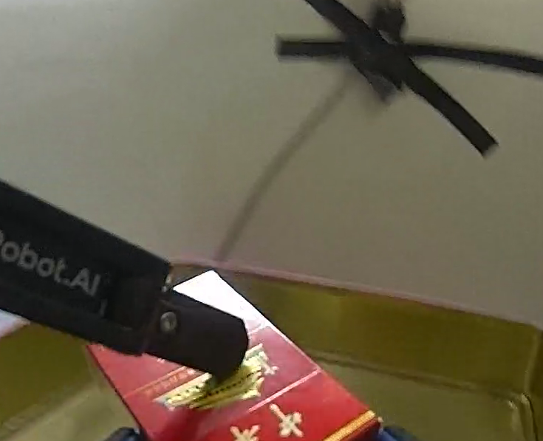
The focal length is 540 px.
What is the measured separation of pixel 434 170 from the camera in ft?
1.485

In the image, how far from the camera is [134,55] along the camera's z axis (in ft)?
1.511

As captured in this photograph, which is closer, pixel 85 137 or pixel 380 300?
pixel 380 300

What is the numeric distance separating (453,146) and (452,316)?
145 mm

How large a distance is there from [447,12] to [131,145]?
0.969ft

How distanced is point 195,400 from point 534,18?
0.440 m

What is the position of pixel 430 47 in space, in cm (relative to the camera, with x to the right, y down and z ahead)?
(13.1, -14.7, 43.2)

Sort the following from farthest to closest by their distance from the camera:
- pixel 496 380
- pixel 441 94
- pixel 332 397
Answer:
1. pixel 441 94
2. pixel 496 380
3. pixel 332 397

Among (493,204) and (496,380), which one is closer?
(496,380)

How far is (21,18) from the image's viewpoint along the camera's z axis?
46.3cm

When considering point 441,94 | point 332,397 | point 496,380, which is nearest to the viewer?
point 332,397

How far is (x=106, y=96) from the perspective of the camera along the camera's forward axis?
1.543 ft

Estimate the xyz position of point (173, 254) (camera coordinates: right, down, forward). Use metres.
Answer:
(-0.088, 0.030, 0.491)

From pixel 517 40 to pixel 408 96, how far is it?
0.112 metres

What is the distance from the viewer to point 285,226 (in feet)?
1.562

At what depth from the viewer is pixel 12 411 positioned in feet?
0.912

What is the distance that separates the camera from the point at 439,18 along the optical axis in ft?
1.403

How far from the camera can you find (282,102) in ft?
1.496

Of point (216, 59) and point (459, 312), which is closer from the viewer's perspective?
point (459, 312)

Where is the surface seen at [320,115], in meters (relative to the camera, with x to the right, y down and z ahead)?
(0.040, -0.088, 0.455)

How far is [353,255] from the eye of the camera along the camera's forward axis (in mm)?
474

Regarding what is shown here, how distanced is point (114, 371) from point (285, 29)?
1.216 feet

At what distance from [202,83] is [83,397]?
10.74 inches
